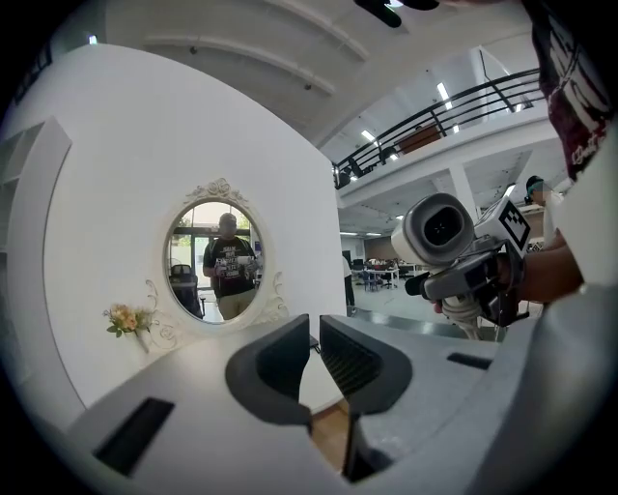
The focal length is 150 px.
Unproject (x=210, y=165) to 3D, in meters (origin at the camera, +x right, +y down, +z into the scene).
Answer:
(-0.476, -0.381, 0.557)

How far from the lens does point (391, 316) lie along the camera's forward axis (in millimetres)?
2559

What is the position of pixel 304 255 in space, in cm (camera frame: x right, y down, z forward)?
(-3.5, 5.4, 83.6)

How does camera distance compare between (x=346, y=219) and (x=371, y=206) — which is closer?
(x=371, y=206)

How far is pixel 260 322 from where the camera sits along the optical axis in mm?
629

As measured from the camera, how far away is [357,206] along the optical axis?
11.286ft

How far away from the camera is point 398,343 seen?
0.054 m

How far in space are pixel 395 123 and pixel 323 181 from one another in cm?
525.8

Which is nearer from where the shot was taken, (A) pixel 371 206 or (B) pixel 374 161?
(B) pixel 374 161

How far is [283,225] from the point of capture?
2.536 ft

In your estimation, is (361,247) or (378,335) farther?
(361,247)

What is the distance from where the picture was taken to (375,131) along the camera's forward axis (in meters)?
4.188

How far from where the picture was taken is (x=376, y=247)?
18.307 ft

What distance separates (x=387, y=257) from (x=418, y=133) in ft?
14.336

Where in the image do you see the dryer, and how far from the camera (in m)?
[439,227], 0.112 m

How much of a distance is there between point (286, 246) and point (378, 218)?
438.9 cm

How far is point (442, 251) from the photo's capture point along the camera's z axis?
106 millimetres

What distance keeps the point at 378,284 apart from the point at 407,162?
15.360ft
